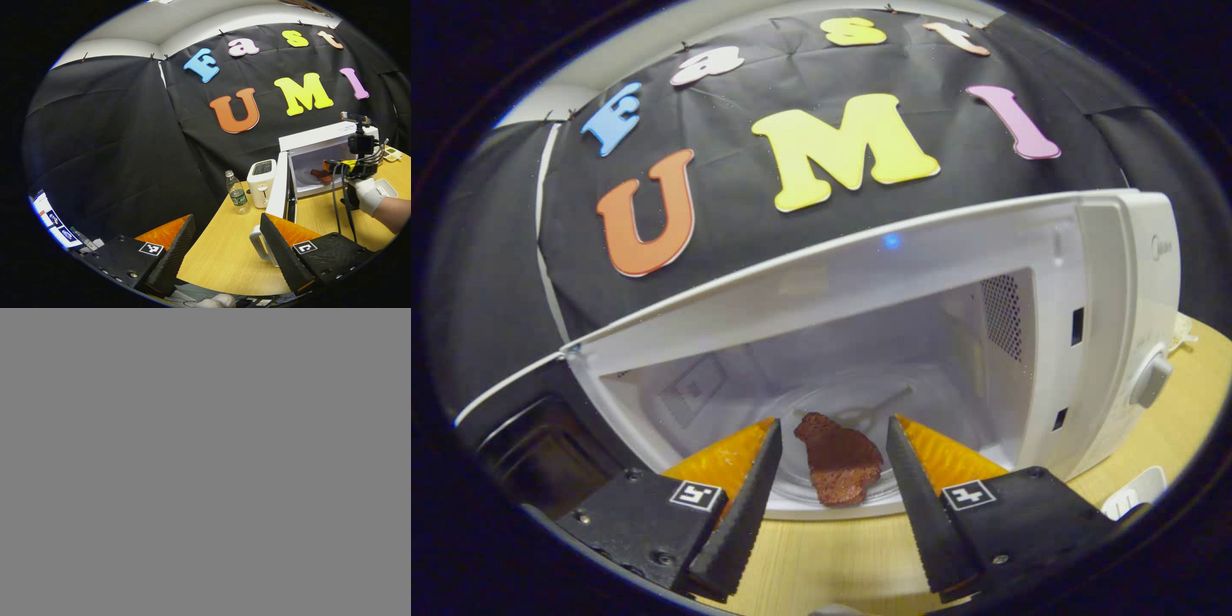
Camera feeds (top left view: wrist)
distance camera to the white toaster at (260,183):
0.451 m
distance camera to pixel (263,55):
0.634 m
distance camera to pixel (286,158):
0.337 m
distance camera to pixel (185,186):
0.842 m
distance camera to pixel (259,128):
0.775 m
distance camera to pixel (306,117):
0.643 m
